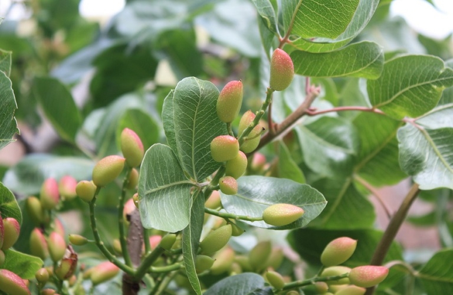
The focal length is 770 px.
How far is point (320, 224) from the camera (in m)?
0.550
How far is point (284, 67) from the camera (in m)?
0.370
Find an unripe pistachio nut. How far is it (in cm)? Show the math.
Location: (281, 70)
Edge pixels: (280, 90), (282, 49)
Span in pixels = √((282 − 280)² + (90 − 49)²) = 41 px
Actual span ≈ 2.0 cm
Distance = focal length × actual span / span in pixels = 770 × 2.0 / 41 = 37.6 cm
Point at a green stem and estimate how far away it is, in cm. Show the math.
Location: (122, 221)
Edge pixels: (126, 170), (127, 265)
Span in pixels = √((127 − 126)² + (265 − 170)²) = 95 px
Actual span ≈ 5.1 cm
Distance = focal length × actual span / span in pixels = 770 × 5.1 / 95 = 41.3 cm
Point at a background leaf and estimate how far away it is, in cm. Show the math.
Location: (196, 125)
Edge pixels: (193, 77), (199, 181)
Span in pixels = √((199 − 193)² + (181 − 77)²) = 104 px
Actual span ≈ 5.1 cm
Distance = focal length × actual span / span in pixels = 770 × 5.1 / 104 = 37.8 cm
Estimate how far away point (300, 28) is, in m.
0.400
